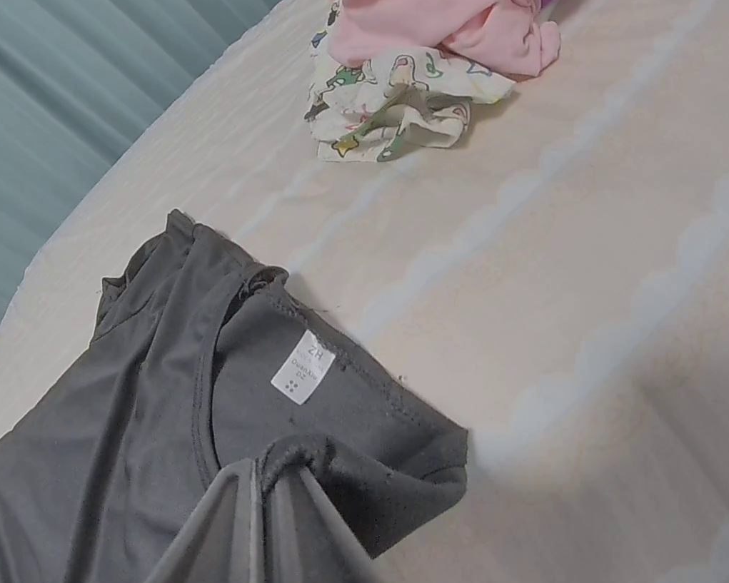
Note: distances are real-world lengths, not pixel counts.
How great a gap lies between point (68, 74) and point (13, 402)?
50.50 inches

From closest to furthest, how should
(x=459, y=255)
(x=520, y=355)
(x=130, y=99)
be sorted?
(x=520, y=355)
(x=459, y=255)
(x=130, y=99)

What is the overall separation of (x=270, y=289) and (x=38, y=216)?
1777 millimetres

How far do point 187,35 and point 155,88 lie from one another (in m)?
0.24

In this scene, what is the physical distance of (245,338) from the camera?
20.2 cm

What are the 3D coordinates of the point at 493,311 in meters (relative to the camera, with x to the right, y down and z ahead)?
(0.053, 0.008, 0.156)

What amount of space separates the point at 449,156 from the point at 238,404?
0.604 feet

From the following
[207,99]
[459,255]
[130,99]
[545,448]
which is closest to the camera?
[545,448]

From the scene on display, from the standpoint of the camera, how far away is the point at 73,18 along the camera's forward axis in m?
0.84

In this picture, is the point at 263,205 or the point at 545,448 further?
the point at 263,205

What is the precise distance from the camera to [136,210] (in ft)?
1.65

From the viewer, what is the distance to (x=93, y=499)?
185 mm

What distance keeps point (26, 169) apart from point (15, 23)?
62.0cm

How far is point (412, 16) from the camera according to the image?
209 mm

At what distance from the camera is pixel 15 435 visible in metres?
0.30

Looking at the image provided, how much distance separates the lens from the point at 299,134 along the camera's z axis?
1.077 ft

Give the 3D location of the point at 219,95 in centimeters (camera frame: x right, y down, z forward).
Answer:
(-26.0, -37.8, 61.5)

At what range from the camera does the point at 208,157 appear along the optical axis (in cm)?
44.1

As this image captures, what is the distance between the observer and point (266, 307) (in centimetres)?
19.4

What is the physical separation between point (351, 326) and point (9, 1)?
1652 millimetres

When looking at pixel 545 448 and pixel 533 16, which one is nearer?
pixel 545 448

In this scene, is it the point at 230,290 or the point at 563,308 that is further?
the point at 230,290

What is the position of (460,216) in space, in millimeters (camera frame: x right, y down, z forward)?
(49, -36, 187)
